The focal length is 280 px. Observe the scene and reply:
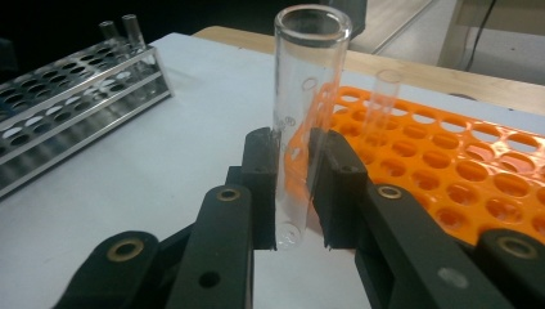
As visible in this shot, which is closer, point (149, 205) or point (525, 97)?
point (149, 205)

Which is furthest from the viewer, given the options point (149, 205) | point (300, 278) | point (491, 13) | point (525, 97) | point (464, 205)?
point (491, 13)

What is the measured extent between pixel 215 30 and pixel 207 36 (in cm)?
3.5

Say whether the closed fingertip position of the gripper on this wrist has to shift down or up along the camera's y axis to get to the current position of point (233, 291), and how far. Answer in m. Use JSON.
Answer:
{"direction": "down", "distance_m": 0.016}

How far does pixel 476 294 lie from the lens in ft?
0.148

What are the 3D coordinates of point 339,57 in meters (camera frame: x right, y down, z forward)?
(0.015, -0.022, 0.063)

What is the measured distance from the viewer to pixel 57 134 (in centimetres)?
32.5

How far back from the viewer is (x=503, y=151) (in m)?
0.199

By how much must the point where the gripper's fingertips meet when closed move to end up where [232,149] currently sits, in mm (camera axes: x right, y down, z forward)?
(-53, -11, 198)

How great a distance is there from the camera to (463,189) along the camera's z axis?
182mm

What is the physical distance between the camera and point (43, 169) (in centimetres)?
31.0

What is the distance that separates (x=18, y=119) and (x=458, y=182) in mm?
392

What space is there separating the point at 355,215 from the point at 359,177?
1.3 cm

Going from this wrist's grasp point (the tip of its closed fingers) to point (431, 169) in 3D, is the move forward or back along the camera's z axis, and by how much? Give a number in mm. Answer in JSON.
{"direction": "forward", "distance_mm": 83}

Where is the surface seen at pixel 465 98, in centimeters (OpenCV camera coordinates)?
(24.8, -7.1, 35.5)

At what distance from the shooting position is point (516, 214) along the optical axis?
0.166 m

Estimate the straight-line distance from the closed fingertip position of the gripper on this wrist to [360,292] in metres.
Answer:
0.128

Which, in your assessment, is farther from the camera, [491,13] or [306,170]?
[491,13]

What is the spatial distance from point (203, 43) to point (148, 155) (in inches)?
12.09

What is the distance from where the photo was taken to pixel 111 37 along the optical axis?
0.348m

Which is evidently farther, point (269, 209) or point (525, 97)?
point (525, 97)

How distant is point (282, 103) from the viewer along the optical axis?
73 millimetres

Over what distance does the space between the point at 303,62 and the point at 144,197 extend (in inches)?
10.14

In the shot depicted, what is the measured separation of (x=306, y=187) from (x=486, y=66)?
197.2 centimetres

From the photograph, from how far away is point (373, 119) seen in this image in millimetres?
187

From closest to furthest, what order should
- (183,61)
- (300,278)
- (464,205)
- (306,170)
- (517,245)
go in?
(517,245)
(306,170)
(464,205)
(300,278)
(183,61)

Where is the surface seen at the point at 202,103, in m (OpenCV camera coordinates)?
(-0.096, -0.069, 0.384)
